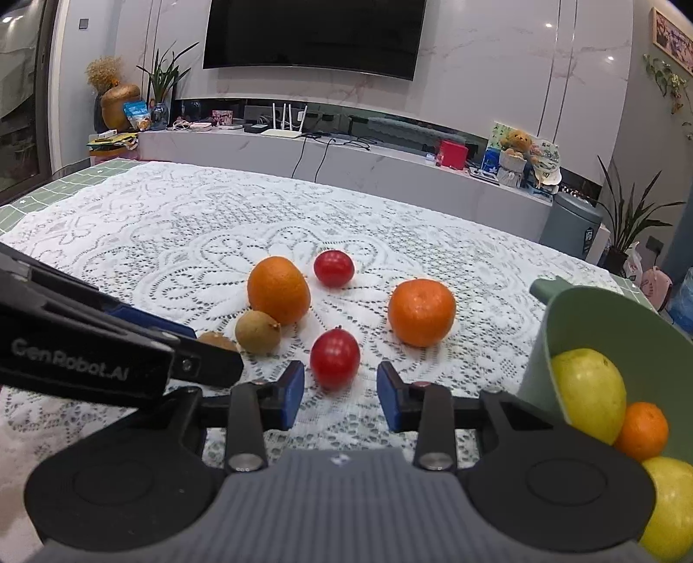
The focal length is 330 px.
Side to side, the width of the round red fruit at (333, 266) is about 3.0 cm.
In reality, the orange at (422, 307) is 4.5 cm wide.
